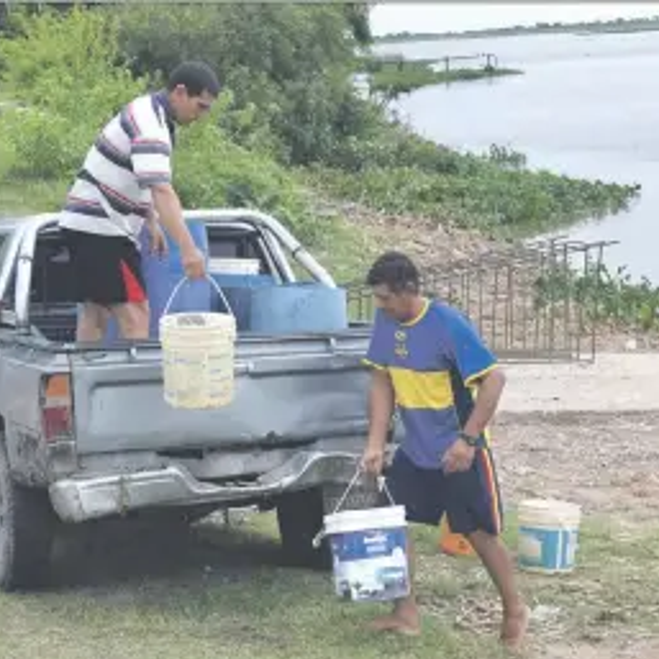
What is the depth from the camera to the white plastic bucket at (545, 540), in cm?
830.5
